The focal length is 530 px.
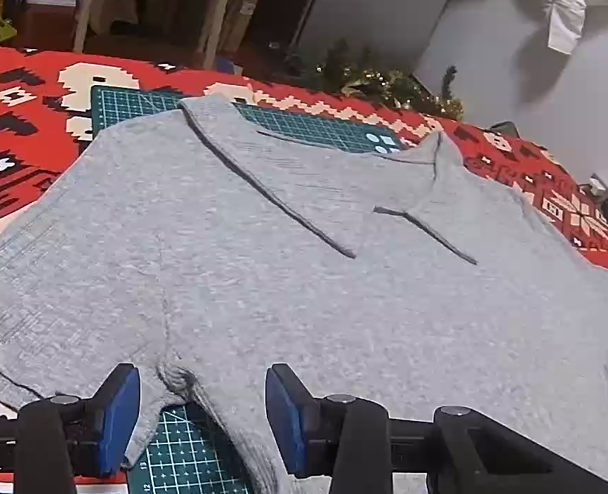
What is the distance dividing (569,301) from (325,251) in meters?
0.255

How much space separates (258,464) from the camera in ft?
0.680

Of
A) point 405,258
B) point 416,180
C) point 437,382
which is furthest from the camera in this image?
point 416,180

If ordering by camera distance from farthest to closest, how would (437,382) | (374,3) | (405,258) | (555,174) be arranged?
(374,3) > (555,174) > (405,258) > (437,382)

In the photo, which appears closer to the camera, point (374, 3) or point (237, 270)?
point (237, 270)

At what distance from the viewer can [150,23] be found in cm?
162.1

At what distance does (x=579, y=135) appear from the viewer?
1451 mm

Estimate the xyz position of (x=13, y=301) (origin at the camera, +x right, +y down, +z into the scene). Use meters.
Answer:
(-0.139, 0.027, 0.223)

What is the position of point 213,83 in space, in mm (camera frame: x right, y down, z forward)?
(-83, -156, 477)

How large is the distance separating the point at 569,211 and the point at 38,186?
23.16 inches

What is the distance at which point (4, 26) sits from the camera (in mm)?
1254

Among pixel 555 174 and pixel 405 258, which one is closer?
pixel 405 258

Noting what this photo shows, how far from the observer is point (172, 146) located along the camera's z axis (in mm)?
358

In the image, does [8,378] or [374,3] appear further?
[374,3]

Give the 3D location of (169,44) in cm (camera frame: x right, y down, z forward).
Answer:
(-43.2, -68.5, 162.2)

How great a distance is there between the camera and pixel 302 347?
0.280 metres

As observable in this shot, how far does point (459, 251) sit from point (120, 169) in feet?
0.867

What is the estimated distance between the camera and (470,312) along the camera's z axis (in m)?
0.364

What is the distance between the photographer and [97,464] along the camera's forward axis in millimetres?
90

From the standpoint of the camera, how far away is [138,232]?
29.0 cm

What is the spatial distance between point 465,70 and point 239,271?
1.839 m

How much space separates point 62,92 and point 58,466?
1.241ft

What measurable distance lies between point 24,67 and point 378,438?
0.427m
